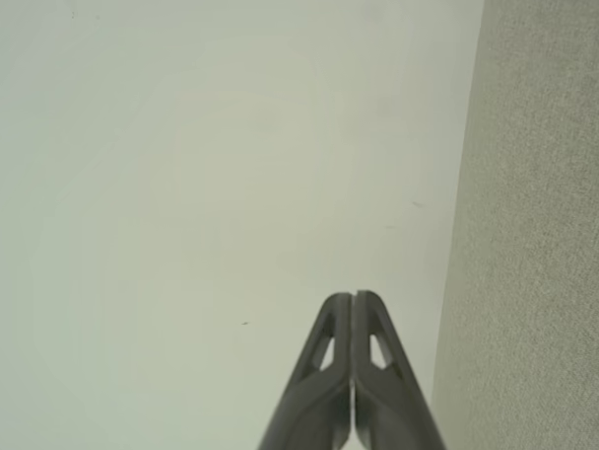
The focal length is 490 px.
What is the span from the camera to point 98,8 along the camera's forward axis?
1.797ft

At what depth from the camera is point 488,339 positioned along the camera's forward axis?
0.316 m

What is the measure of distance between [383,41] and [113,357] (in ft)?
1.657

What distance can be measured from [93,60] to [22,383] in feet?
1.327

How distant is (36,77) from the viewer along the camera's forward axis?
565 mm

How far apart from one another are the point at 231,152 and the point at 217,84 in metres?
0.071

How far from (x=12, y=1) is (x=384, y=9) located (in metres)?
0.379

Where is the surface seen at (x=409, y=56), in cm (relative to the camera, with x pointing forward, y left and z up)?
(57.9, -12.8, 19.3)

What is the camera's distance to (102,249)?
0.604 meters

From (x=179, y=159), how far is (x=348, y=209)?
19.8 centimetres

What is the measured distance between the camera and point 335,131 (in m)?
0.585

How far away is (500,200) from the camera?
309 millimetres

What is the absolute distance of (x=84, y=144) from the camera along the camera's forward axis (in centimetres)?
57.8

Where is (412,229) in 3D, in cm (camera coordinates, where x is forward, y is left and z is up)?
(61.5, -14.4, -0.5)

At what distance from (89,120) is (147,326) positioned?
0.243 m

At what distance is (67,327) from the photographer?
0.630 m

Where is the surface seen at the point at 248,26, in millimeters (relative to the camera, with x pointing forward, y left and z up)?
(556, 51, 206)

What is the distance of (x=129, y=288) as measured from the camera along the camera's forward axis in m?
0.615
